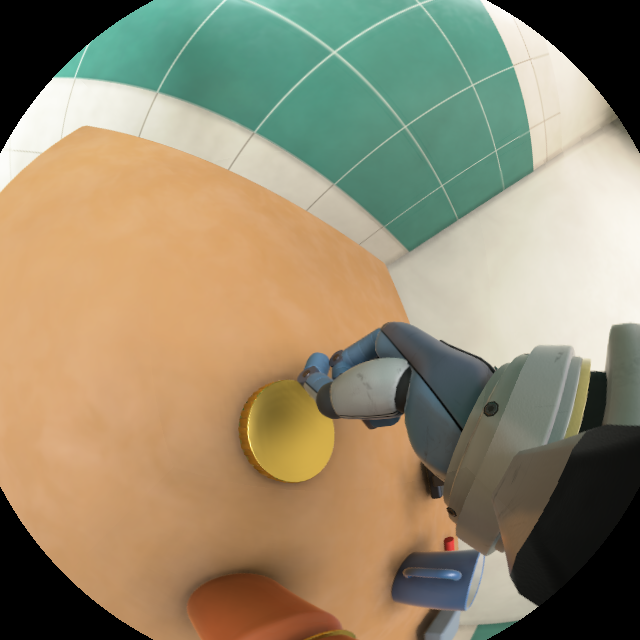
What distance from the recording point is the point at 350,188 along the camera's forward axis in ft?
2.03

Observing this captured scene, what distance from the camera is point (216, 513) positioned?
0.08 m

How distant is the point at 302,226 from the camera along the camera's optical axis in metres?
0.31

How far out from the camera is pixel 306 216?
336mm

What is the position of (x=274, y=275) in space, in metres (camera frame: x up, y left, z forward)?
(0.046, 0.047, 0.216)

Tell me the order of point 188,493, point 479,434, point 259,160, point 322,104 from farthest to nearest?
1. point 259,160
2. point 322,104
3. point 188,493
4. point 479,434

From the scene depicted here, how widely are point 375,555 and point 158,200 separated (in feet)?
1.36

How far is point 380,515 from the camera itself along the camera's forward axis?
0.16m

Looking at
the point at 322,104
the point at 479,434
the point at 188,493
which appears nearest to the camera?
the point at 479,434

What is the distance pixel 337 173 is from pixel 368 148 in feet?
0.42

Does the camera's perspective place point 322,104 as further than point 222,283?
Yes

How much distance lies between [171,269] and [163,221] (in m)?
0.06

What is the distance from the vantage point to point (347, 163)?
53.2 cm

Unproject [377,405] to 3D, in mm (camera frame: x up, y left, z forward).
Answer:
(-32, -22, 76)

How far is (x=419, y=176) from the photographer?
0.59 meters

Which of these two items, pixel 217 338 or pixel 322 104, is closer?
pixel 217 338

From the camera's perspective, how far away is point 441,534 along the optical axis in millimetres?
201

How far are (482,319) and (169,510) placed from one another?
3.118 ft

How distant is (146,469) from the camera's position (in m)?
0.07

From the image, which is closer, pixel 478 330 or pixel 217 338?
pixel 217 338

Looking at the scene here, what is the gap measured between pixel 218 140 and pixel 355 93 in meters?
0.37

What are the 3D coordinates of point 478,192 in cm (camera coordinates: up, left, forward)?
(54.5, -67.8, 64.1)

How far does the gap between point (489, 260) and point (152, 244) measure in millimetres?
1010
